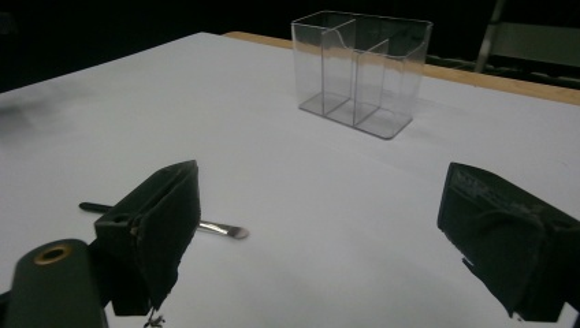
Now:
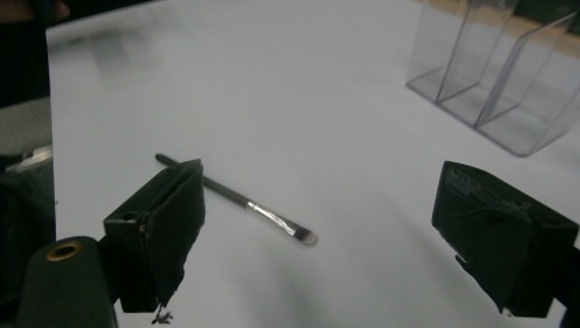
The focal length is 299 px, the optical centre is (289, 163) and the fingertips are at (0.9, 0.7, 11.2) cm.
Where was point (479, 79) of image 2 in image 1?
[350, 95]
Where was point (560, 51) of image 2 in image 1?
[388, 67]
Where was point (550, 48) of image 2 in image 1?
[382, 67]
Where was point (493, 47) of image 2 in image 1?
[351, 72]
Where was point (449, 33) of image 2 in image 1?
[317, 67]
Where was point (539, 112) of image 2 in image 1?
[390, 107]
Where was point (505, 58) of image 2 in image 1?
[358, 76]
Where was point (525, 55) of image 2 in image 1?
[369, 73]
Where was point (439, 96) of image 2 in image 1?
[324, 111]
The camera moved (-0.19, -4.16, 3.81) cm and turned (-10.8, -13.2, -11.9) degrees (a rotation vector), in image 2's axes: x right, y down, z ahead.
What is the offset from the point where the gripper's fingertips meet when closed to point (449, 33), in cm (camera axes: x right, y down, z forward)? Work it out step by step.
In image 1: (317, 67)
Lens distortion: small
Without the rotation = (317, 67) rotated by (10.8, 13.2, 11.9) degrees = (424, 9)
Shift in x = 424 - 449 = -25 px
Pixels from centre = 424 - 289 = 135 px
Depth = (focal length · move right - pixels from centre · move ahead) / shift = (299 · (-0.19) - 135 · 3.81) / (-25) = (-56.81 - 514.35) / (-25) = -571.16 / (-25) = 22.8 cm
Right of the camera ≈ 12.3 cm
Down from the camera ≈ -10.1 cm
From the fingertips = (right, down, depth) - fingertips = (12.3, -10.1, 22.8) - (0.9, 0.7, 11.2) = (11.4, -10.8, 11.6) cm
Between the fingers? no
